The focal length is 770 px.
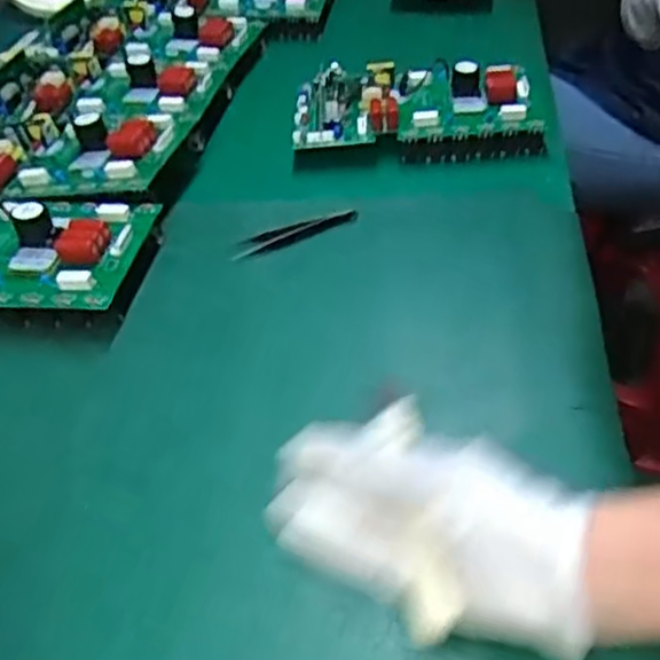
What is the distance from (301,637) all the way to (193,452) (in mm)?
146

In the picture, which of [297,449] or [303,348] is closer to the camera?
[297,449]

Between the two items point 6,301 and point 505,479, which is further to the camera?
point 6,301

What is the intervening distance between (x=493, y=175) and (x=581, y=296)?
0.176 metres

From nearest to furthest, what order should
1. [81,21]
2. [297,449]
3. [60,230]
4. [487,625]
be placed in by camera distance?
[487,625]
[297,449]
[60,230]
[81,21]

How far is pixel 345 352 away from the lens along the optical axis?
1.727 ft

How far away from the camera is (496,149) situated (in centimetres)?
68.9

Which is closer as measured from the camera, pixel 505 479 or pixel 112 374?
pixel 505 479

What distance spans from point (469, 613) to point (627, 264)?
87.8 centimetres

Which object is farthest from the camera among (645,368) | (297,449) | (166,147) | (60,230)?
(645,368)

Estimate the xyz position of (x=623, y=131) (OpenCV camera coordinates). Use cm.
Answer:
(36.1, -24.4, 92.0)

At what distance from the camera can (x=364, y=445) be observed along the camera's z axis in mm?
401

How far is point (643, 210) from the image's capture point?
3.214 ft

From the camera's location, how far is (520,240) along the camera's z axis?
60.0cm

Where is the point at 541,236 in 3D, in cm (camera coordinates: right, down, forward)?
(16.8, -7.4, 59.6)

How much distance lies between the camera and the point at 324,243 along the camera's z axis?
24.03 inches

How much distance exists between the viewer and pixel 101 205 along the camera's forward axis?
1.988 ft

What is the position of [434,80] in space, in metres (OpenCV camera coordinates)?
(0.100, -0.233, 0.725)

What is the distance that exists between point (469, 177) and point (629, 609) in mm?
432

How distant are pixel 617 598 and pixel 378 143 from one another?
1.527 ft

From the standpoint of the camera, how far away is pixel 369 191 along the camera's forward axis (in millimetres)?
666

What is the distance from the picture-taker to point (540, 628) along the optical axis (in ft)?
1.103

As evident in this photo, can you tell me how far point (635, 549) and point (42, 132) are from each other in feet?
1.983
